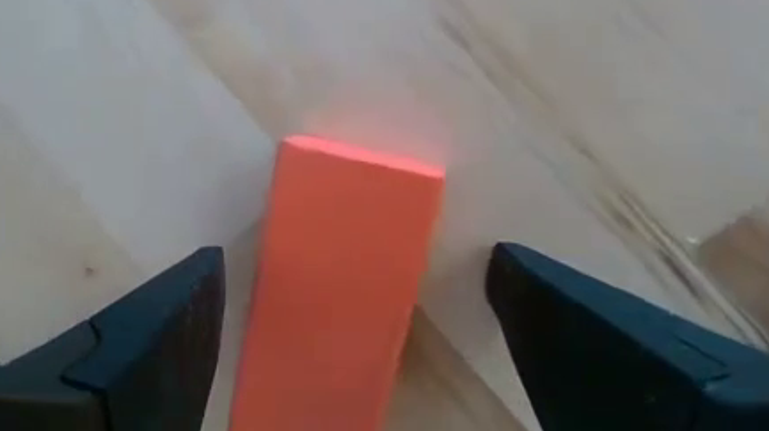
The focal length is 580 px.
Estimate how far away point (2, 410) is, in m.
0.043
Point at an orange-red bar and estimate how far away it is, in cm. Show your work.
Pixel: (338, 309)
Edges: (254, 290), (410, 326)
Span in the image = √((410 − 254)² + (326 − 290)²) = 160 px
Physical span ≈ 2.6 cm
Distance = focal length × physical span ÷ span in the image = 580 × 2.6 ÷ 160 = 9.4 cm
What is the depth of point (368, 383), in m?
0.095
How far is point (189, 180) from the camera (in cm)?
11.2
